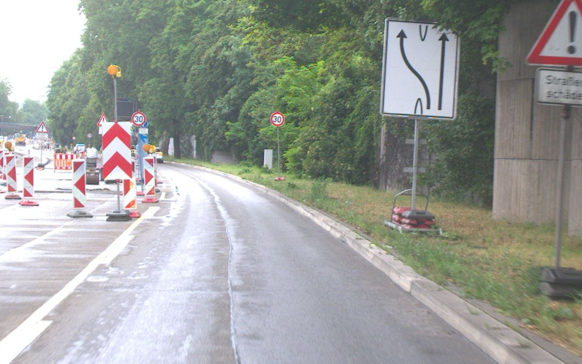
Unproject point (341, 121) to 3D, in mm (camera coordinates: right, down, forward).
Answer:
(2238, -2635, 62344)

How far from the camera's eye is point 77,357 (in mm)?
10097

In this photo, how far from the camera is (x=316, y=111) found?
2523 inches

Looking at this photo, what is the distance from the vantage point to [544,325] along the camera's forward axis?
1099cm

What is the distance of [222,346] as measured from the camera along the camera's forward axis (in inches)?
427

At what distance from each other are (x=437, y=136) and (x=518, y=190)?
1021 cm

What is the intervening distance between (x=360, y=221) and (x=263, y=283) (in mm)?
11025

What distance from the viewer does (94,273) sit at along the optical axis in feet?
54.7

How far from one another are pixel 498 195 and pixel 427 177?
211 inches

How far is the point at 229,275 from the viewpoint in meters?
16.6

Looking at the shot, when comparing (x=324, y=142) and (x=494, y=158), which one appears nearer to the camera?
(x=494, y=158)

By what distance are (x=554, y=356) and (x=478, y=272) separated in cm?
598

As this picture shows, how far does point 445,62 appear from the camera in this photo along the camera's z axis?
76.4 feet

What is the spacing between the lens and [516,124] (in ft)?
89.9

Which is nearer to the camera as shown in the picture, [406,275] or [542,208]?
[406,275]

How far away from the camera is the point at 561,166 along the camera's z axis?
26.1 meters

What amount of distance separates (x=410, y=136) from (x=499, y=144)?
12.8m

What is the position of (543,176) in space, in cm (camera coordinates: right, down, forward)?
(472, -11, 2655)

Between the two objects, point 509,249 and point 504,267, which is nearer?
point 504,267

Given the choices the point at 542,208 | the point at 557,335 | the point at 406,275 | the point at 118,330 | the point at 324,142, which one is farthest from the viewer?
the point at 324,142

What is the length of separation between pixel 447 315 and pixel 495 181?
65.3 ft

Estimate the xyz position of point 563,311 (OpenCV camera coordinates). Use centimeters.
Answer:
(217, 102, 1134)

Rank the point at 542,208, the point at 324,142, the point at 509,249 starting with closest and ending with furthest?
the point at 509,249, the point at 542,208, the point at 324,142
